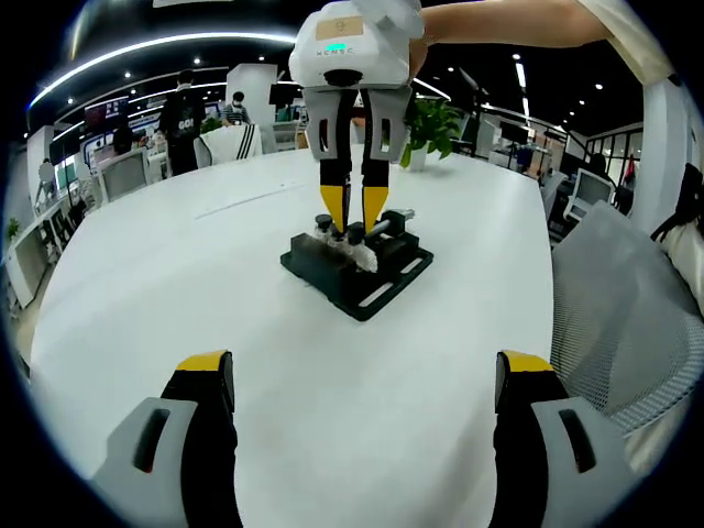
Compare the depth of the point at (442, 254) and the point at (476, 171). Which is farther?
The point at (476, 171)
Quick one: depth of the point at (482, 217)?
471 millimeters
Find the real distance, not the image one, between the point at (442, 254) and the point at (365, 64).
271 millimeters
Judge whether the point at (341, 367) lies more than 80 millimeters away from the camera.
Yes
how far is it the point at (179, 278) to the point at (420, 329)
286 millimeters
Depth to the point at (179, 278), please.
227 millimeters
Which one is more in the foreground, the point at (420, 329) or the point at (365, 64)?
The point at (365, 64)
